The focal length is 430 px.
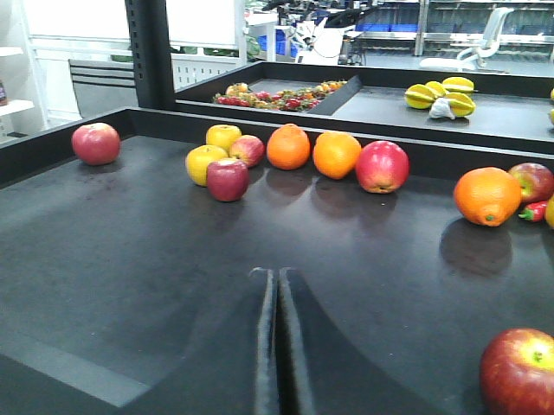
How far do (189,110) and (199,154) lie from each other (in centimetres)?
41.0

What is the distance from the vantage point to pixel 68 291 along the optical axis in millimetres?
548

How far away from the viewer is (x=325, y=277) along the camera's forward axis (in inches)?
22.63

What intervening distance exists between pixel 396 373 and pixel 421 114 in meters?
1.054

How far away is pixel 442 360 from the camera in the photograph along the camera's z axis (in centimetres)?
44.5

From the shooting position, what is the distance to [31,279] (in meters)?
0.571

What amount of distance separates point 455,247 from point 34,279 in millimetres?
592

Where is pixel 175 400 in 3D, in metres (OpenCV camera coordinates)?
(-0.014, 0.029, 0.061)

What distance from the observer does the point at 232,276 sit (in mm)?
579

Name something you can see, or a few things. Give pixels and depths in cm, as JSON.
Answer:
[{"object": "apple", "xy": [519, 372], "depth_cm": 34.0}]

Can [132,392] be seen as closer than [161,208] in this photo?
Yes

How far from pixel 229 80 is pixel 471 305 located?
4.223ft

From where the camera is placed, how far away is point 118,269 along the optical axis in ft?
1.944

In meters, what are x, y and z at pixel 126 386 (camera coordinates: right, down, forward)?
(-0.115, 0.149, 0.336)

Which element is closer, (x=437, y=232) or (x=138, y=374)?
(x=138, y=374)

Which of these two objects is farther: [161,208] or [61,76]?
[61,76]

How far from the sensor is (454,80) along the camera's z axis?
4.855 feet

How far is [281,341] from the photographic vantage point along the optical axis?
10.0cm
